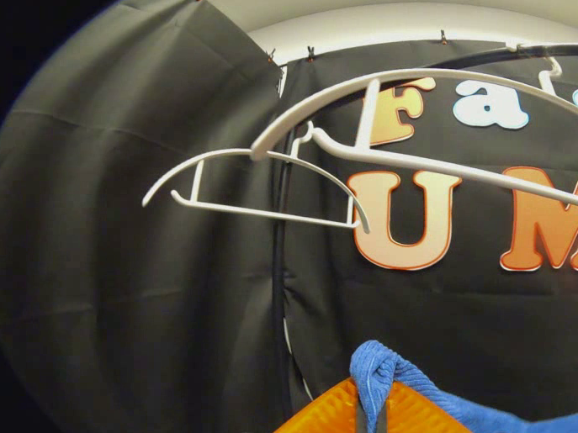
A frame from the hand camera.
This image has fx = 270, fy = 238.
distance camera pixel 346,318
~761mm
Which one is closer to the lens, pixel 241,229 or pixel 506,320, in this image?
pixel 506,320
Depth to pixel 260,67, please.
~883mm
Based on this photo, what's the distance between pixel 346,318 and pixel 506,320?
~480mm
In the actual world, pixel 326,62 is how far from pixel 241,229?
~786mm
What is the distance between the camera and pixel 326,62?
~916mm
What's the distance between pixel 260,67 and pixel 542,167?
~1002mm
